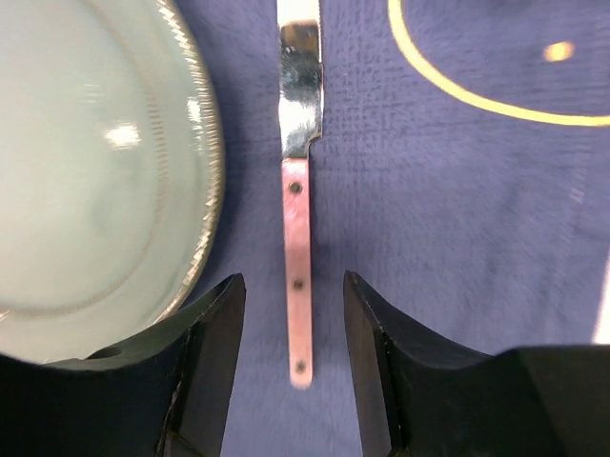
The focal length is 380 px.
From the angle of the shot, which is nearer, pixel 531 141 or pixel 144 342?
pixel 144 342

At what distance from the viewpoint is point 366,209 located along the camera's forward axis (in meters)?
0.167

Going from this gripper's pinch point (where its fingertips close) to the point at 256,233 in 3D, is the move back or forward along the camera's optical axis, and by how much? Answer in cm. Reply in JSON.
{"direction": "forward", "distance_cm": 2.6}

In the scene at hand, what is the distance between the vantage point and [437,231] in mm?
168

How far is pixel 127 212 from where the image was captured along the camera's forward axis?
0.565 feet

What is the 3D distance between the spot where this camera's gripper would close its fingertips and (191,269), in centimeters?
5.2

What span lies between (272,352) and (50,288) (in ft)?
0.382

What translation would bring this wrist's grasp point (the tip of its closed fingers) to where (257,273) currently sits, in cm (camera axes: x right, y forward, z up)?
(-1.8, 3.2, -0.1)

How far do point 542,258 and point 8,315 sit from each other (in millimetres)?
264

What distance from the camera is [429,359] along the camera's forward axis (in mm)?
65

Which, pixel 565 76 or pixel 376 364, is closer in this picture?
pixel 376 364

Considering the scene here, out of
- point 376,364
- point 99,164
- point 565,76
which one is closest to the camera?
point 376,364

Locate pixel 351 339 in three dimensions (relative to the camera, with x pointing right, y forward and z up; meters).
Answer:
(0.015, 0.125, -0.036)

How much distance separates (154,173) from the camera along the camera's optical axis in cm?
16.4

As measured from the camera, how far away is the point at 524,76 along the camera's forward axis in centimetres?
14.6

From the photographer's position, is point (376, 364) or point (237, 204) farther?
point (237, 204)

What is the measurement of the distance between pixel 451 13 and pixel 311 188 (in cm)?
8.6

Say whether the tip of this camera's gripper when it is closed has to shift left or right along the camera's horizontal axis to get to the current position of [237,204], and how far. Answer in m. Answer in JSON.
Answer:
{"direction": "left", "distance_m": 0.026}

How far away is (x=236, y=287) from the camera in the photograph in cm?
12.9

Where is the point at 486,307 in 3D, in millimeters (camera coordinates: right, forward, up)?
(85, 176, -36)

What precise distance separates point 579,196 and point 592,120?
0.102 ft

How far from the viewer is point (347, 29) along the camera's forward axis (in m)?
0.145

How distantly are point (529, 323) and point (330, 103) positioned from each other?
13.7 cm

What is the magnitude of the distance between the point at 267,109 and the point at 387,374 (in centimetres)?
12.1

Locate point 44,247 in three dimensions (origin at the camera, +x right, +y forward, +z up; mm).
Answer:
(-128, 181, -8)

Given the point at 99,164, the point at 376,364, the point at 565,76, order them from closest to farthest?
1. the point at 376,364
2. the point at 565,76
3. the point at 99,164

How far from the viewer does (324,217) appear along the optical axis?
0.170m
